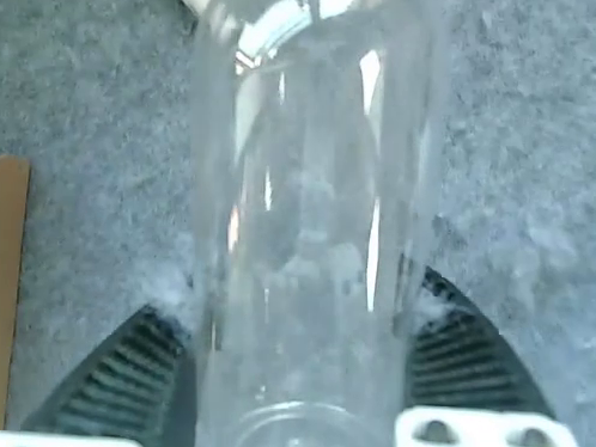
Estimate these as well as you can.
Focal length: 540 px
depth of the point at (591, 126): 0.250 meters
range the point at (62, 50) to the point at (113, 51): 0.025 meters
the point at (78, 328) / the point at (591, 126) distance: 0.263 meters
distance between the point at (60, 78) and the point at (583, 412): 0.297 meters
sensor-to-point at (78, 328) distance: 0.272 meters
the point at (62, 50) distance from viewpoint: 0.256 meters
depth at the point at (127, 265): 0.267 meters
